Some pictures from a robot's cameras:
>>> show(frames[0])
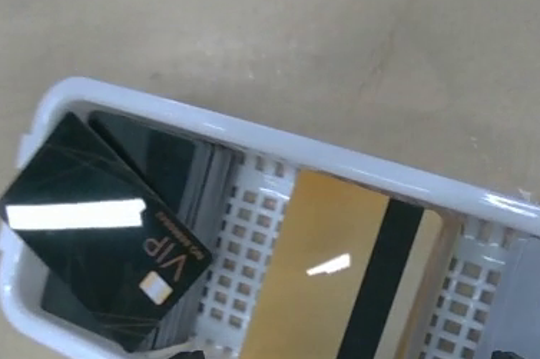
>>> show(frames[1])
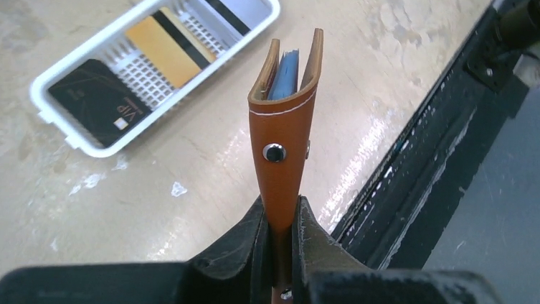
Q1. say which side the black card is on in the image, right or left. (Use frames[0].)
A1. Left

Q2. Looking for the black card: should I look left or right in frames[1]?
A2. Left

